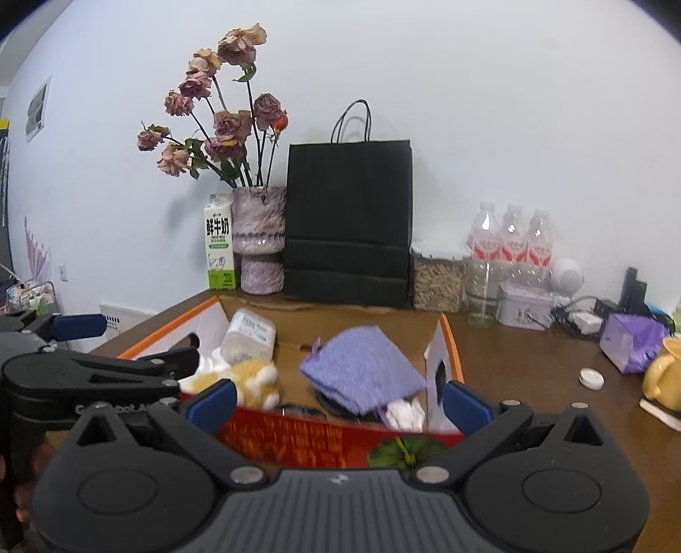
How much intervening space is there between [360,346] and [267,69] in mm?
762

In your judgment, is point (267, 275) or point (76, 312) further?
point (76, 312)

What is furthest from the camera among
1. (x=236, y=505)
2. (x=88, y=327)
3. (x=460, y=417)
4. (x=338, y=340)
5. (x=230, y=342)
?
(x=230, y=342)

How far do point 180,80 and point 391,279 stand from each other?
35.21 inches

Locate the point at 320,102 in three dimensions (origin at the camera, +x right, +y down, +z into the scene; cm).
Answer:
(-5.1, -49.0, 64.3)

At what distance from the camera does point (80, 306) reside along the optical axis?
47.61 inches

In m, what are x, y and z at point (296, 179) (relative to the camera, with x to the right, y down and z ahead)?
(-0.093, -0.264, 0.617)

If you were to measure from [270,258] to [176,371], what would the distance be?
1.827 feet

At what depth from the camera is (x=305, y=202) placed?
24.63 inches

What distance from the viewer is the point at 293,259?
0.668 metres

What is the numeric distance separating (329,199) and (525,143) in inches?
18.15

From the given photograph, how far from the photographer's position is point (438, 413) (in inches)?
11.23

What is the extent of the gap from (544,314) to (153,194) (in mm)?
1138

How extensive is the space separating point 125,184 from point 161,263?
349mm

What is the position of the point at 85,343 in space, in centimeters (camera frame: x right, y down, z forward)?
(-137.4, 19.8, 128.0)

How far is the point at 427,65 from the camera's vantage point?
0.546 metres

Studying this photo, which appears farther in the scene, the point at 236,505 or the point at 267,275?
the point at 267,275

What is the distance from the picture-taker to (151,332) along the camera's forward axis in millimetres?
515

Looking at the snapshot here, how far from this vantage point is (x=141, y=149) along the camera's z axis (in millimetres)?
587

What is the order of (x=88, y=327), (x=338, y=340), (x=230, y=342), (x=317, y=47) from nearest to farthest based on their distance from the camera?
(x=88, y=327) < (x=338, y=340) < (x=230, y=342) < (x=317, y=47)

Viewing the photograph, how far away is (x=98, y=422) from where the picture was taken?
66 millimetres

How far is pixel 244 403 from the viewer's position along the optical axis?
278 mm

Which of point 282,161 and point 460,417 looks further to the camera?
point 282,161
